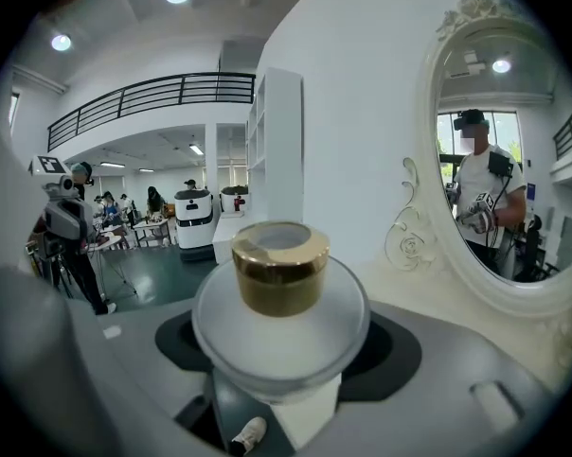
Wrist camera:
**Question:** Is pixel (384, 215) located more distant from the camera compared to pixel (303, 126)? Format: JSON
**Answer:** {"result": false}

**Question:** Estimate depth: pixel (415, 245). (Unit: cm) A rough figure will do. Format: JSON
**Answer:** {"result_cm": 31}

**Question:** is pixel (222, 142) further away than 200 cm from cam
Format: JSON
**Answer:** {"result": true}

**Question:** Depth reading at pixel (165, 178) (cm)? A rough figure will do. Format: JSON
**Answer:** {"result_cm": 481}

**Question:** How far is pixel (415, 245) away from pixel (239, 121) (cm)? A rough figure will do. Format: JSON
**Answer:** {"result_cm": 364}

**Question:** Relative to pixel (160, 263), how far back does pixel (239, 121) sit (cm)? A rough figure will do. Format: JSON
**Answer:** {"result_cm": 58}

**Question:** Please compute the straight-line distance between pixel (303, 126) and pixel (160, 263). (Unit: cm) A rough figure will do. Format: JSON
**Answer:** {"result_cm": 301}

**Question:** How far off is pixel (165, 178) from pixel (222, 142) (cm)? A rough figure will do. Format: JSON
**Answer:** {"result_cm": 327}

